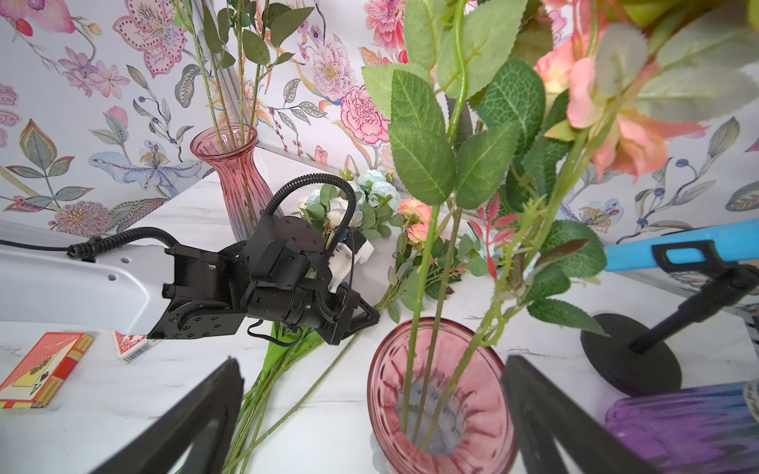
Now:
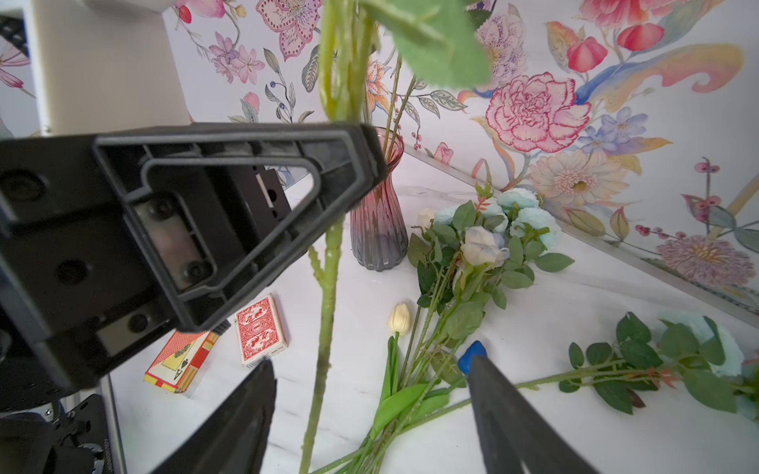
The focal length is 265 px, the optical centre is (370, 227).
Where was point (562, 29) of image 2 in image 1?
[368, 52]
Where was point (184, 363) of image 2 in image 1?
[43, 376]
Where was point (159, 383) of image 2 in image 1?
[9, 404]
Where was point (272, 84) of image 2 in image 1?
[140, 99]
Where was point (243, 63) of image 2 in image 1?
[103, 77]
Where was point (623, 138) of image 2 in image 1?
hidden
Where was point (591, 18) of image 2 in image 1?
[381, 45]
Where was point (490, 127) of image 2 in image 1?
[346, 128]
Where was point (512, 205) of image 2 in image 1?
[367, 183]
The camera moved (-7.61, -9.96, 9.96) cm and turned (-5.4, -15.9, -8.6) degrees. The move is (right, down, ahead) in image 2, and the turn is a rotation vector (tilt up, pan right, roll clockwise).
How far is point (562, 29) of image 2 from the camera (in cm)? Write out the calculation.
Match in image 1: (368, 52)
Lens distortion: small, but non-square pixels can throw off triangulation
Estimated depth ≈ 36.0 cm
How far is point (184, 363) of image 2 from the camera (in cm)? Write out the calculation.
Match in image 1: (43, 376)
Lens distortion: small, but non-square pixels can throw off triangulation
Estimated depth ≈ 40.6 cm
